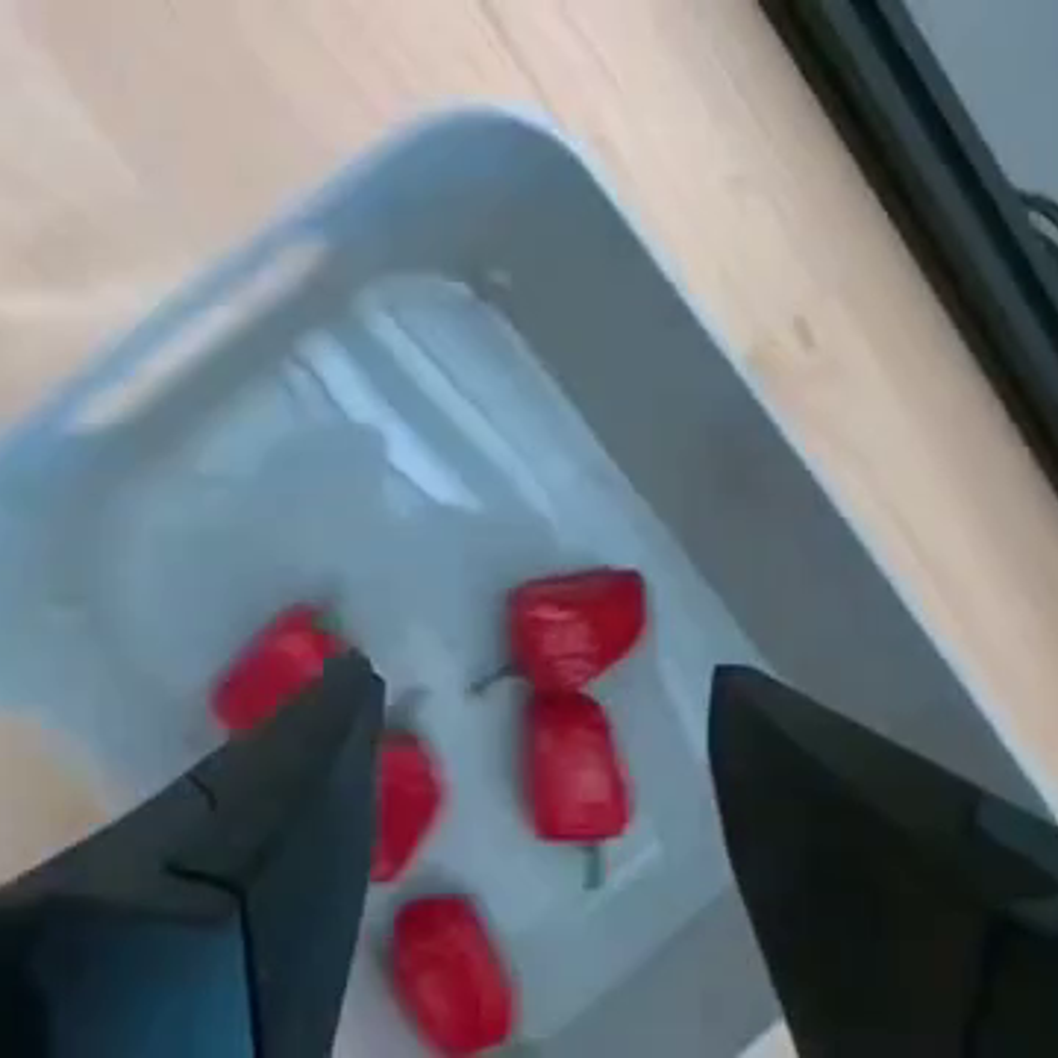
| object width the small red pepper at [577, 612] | 0.03 m |
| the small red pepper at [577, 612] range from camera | 0.23 m |
